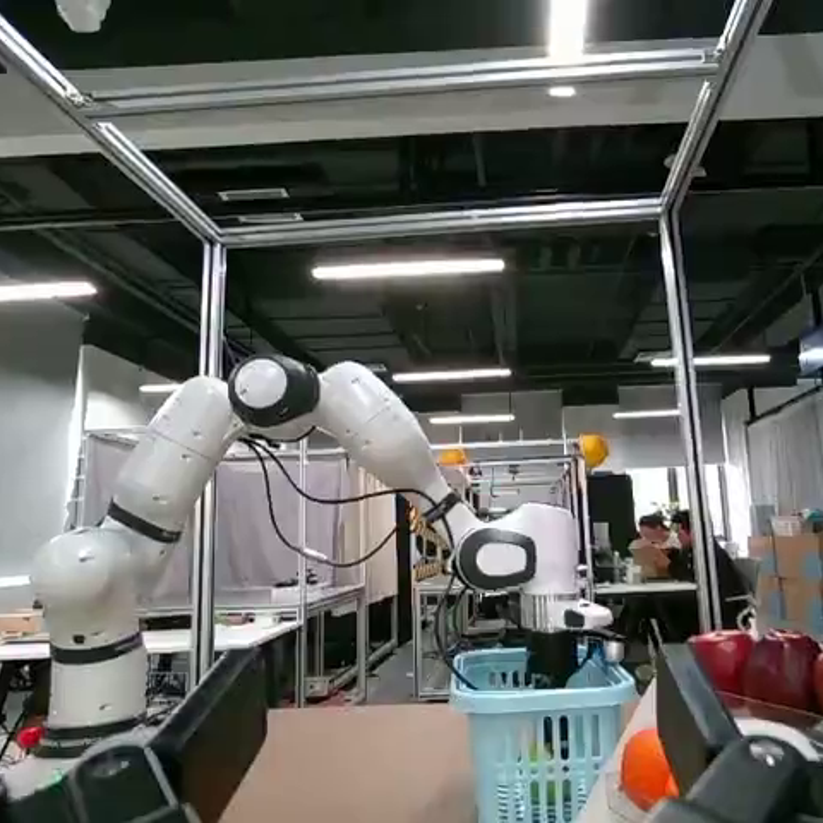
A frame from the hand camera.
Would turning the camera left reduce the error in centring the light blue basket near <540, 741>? no
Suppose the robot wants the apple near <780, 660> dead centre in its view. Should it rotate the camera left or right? right
